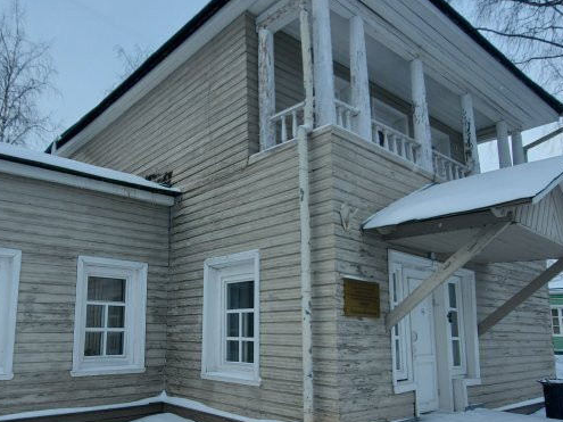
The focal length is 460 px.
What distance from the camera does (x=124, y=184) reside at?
6918mm

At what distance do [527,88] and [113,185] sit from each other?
27.4 ft

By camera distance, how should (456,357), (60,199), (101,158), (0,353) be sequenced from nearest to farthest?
1. (0,353)
2. (60,199)
3. (456,357)
4. (101,158)

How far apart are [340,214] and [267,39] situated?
3098 mm

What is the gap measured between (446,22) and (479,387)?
19.3 ft

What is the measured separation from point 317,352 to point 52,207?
13.5 ft

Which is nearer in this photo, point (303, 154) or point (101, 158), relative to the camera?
point (303, 154)

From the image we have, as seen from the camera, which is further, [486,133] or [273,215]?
[486,133]

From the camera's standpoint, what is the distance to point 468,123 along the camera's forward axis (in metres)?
9.67

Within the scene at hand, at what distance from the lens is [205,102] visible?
7.75 metres

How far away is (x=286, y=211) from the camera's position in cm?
612

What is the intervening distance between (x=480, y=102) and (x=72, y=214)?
837cm

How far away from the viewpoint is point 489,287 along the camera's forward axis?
911 cm

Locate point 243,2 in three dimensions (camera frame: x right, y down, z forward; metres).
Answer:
(-0.61, -3.03, 7.17)

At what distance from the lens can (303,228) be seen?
5736 millimetres

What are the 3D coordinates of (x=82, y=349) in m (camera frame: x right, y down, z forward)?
(-2.85, 1.98, 6.10)

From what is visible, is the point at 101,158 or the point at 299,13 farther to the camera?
the point at 101,158

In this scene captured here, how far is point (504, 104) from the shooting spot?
423 inches

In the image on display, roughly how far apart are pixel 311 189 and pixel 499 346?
5.45 metres

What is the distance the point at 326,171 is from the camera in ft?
19.2

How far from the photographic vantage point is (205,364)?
6.47 meters

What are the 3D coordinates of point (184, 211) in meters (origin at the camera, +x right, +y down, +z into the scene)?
(-1.63, 0.01, 7.53)

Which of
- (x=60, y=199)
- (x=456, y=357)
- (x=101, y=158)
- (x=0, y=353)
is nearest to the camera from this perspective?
(x=0, y=353)
